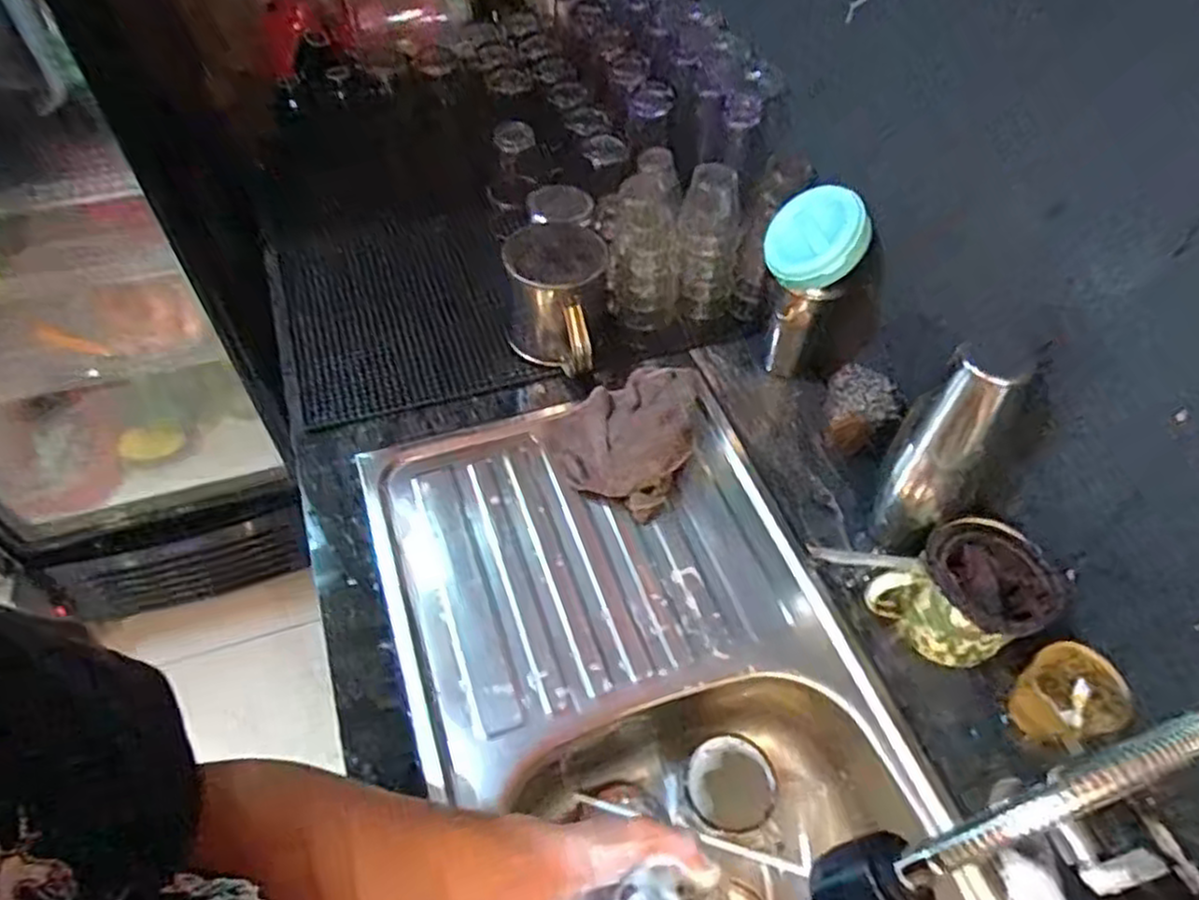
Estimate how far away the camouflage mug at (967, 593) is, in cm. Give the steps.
Endpoints: (908, 645), (1035, 543)
Real size ≈ 14.3 cm
Apparent size = √((1035 − 908)² + (645 − 543)²) = 163 px
Focal length ≈ 740 px
Distance = focal length × real size / apparent size = 740 × 14.3 / 163 = 64.9 cm
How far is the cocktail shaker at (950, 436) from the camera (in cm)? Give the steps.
Endpoints: (996, 344), (887, 552)
Real size ≈ 21.4 cm
Apparent size = √((996 − 887)² + (552 − 344)²) = 235 px
Distance = focal length × real size / apparent size = 740 × 21.4 / 235 = 67.4 cm
